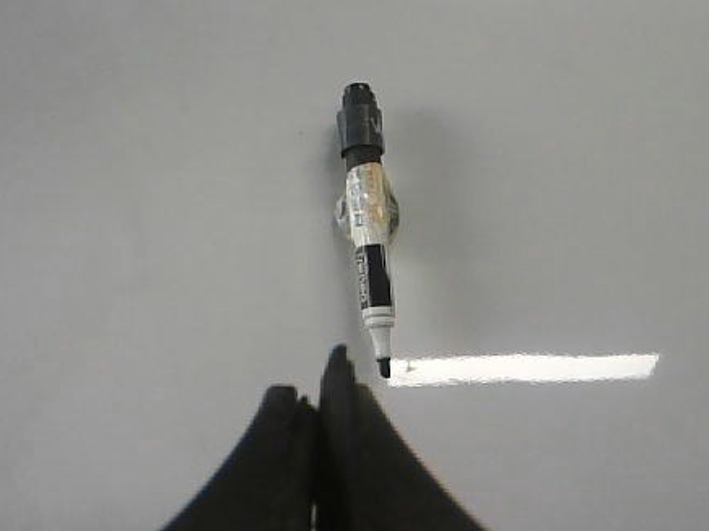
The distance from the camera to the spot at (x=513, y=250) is 0.381 meters.
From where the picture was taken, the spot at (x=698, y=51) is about 0.404 meters away.
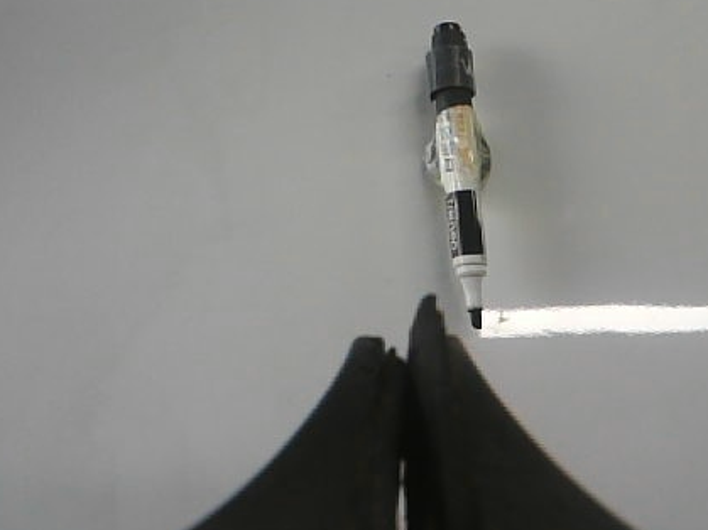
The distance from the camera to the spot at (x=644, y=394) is 0.356 meters.
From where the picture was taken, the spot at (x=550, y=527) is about 0.073 meters away.
